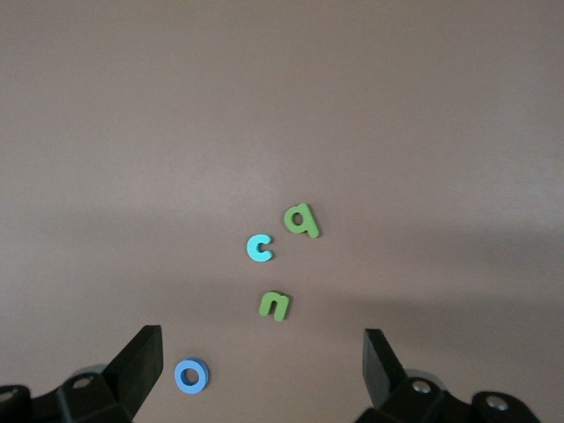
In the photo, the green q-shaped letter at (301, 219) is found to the right of the gripper.
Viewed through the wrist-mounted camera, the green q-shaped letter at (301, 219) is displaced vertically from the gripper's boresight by 0.04m up.
